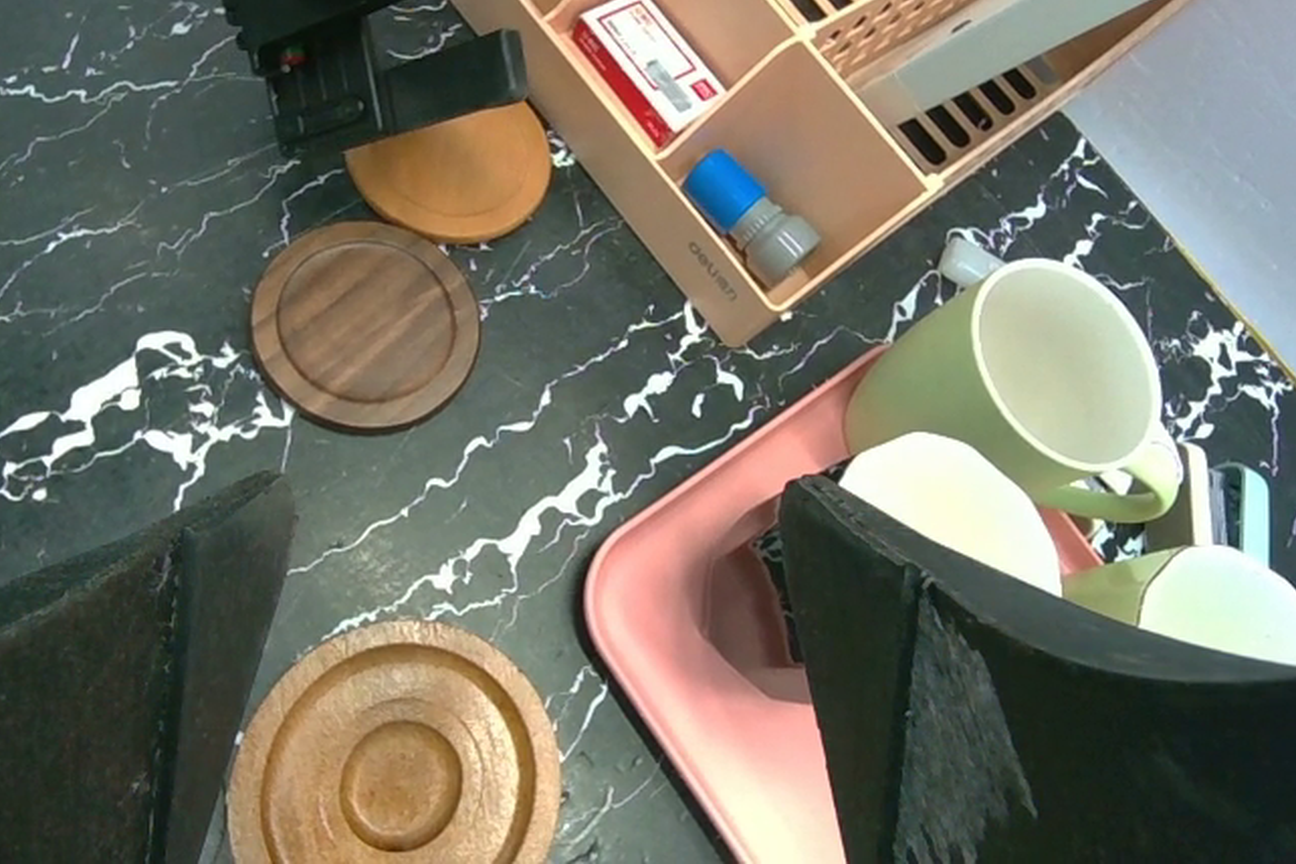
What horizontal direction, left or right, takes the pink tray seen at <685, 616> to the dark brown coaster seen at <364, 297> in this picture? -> Left
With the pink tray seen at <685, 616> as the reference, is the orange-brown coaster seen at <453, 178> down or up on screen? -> Up
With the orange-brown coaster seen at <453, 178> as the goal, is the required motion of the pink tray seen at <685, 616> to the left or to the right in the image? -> Left
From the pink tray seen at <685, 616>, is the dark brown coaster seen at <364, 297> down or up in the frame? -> Up
